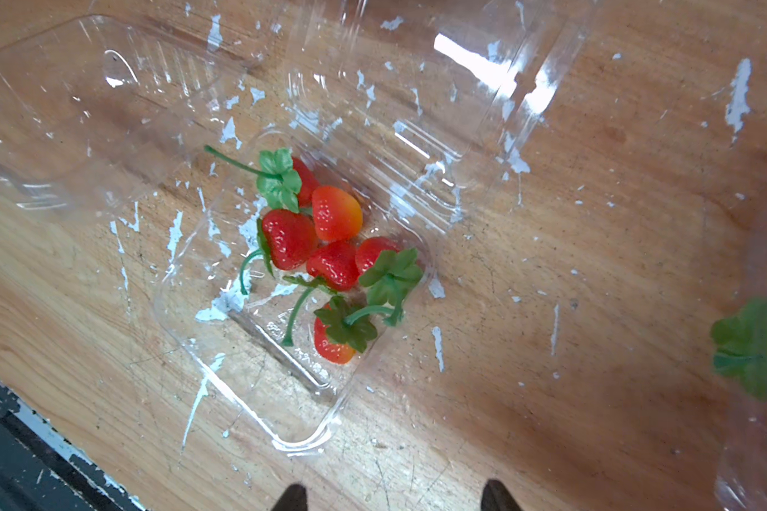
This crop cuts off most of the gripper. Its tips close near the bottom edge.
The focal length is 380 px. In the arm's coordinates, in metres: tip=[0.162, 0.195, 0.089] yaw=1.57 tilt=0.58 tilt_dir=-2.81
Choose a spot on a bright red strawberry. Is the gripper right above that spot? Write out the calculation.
Bright red strawberry: pixel (287, 227)
Spot straight below the gripper: (436, 427)
Offset right in the picture ≈ -0.064 m
Offset up in the picture ≈ 0.083 m
Picture right, in the arm's axes = (cos(yaw), sin(yaw)) = (cos(1.57), sin(1.57)) = (0.001, 1.000)
Picture up, in the arm's axes = (-sin(yaw), cos(yaw)) = (-1.000, 0.001)
Move = offset right × picture right + offset up × picture up = -0.064 × (0.001, 1.000) + 0.083 × (-1.000, 0.001) = (-0.083, -0.064) m
Target = tip + move = (0.162, 0.195) + (-0.083, -0.064) = (0.079, 0.131) m
Distance to move = √((-0.083)² + (-0.064)²) = 0.105 m
Lined up (within 0.02 m)? 0.105 ≥ 0.02, so no
